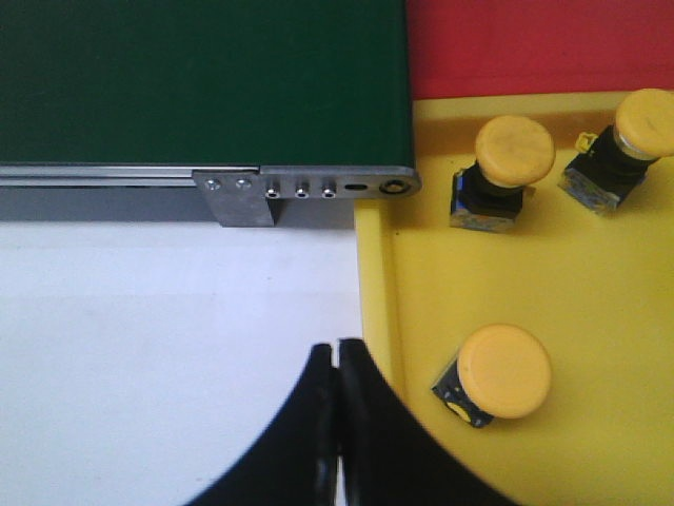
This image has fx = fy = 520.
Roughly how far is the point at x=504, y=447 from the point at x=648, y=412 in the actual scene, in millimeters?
My estimate is 80mm.
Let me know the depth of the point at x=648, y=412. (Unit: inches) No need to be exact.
About 11in.
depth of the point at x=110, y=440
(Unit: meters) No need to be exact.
About 0.28m from the camera.
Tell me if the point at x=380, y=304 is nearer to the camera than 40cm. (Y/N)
Y
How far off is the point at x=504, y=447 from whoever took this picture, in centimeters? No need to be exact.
The point at x=504, y=447 sits about 27cm away.
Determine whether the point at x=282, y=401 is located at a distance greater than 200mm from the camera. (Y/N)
Y
